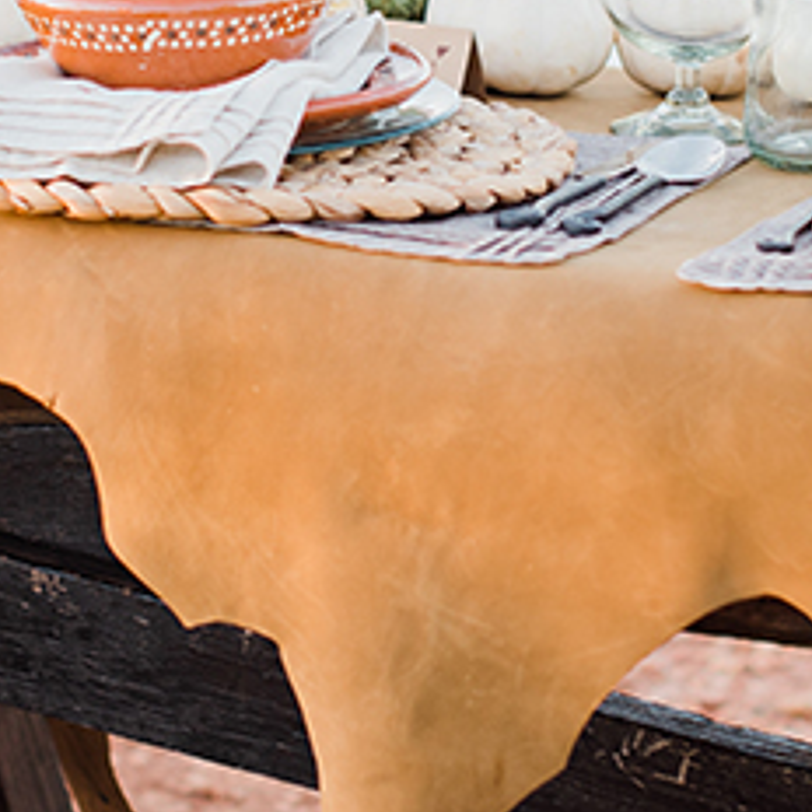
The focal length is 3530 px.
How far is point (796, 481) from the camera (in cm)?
160.3
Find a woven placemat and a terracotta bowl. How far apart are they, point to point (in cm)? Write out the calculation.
Woven placemat: pixel (306, 183), depth ≈ 178.6 cm
Terracotta bowl: pixel (183, 22), depth ≈ 182.5 cm
Gap in the image plane ≈ 10.1 cm
Depth gap = 182.5 - 178.6 = 3.9 cm
Distance = sqrt(gap in the image plane^2 + depth gap^2) = sqrt(10.1^2 + 3.9^2) = 10.8 cm
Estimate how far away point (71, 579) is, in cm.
201.7
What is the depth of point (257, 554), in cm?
168.0
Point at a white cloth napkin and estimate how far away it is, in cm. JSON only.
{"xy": [145, 117], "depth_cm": 179.4}
